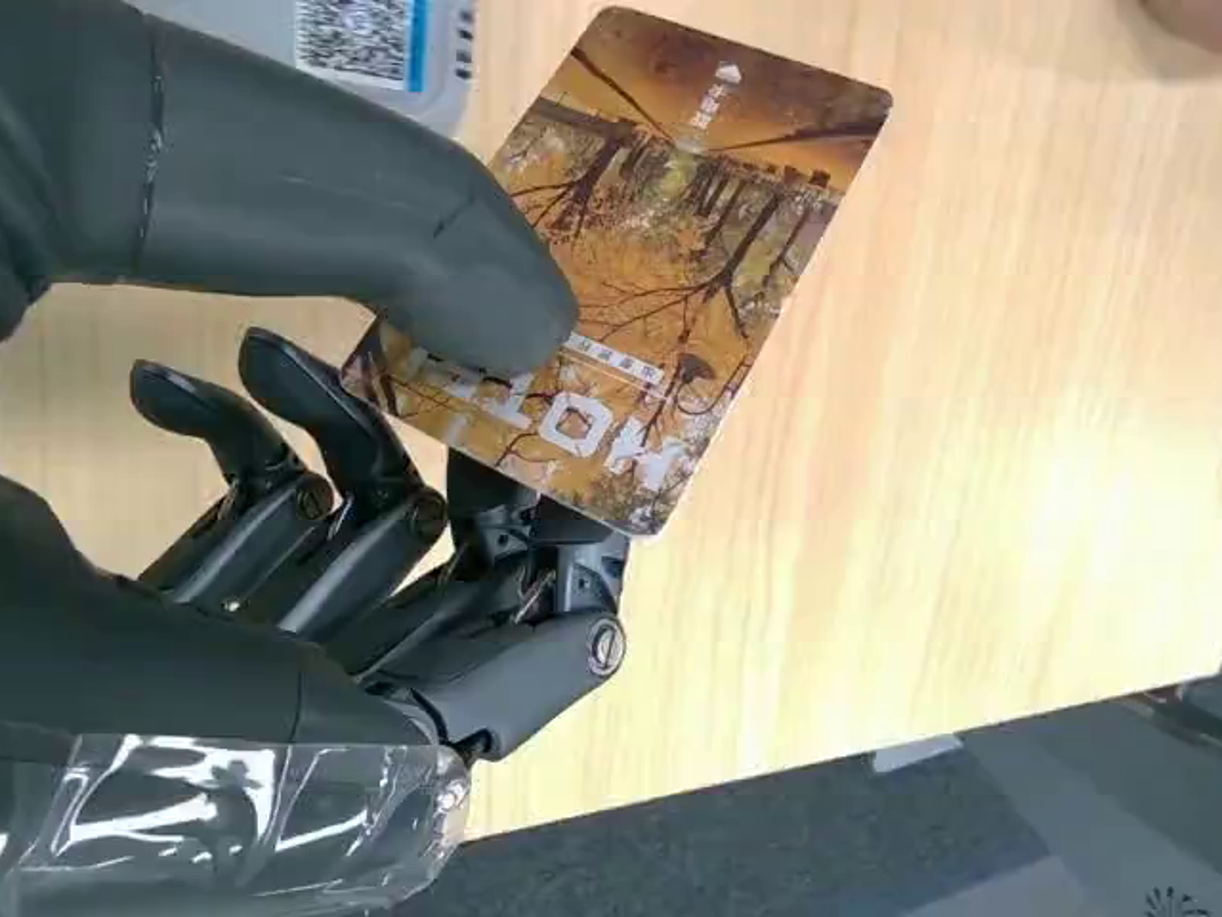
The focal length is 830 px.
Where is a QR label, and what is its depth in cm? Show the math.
Position in the image: (338, 58)
Endpoints: (296, 44), (415, 44)
Apparent span = 415 − 296 = 119 px
Real span ≈ 2.3 cm
Depth = focal length × real span / apparent span = 830 × 2.3 / 119 = 16.0 cm
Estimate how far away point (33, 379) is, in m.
0.185
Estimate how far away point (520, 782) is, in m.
0.264
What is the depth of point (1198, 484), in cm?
36.0
